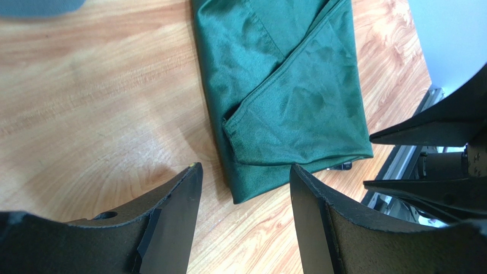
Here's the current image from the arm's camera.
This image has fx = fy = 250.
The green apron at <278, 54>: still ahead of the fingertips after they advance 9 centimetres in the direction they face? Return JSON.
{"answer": true}

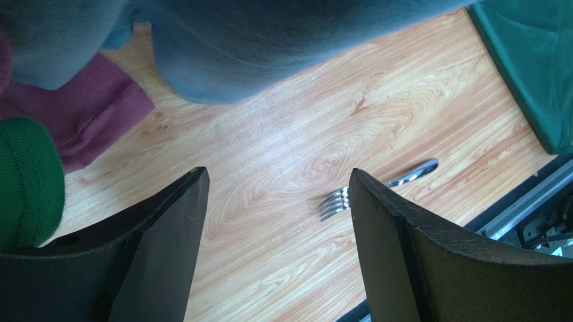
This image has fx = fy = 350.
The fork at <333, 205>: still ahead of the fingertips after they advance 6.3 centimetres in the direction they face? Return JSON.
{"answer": true}

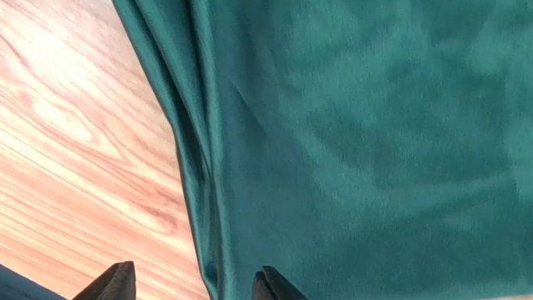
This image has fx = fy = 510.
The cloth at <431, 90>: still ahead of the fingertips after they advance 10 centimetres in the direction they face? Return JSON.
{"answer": false}

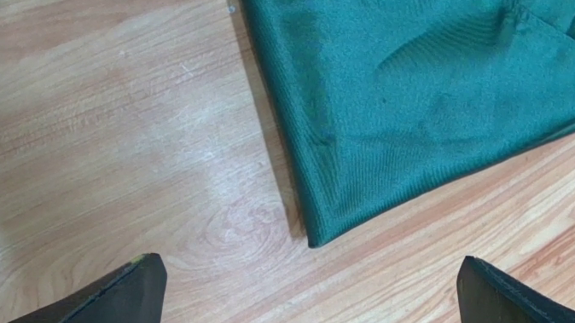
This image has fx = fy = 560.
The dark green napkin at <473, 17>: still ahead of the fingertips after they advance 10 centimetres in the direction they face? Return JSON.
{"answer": true}

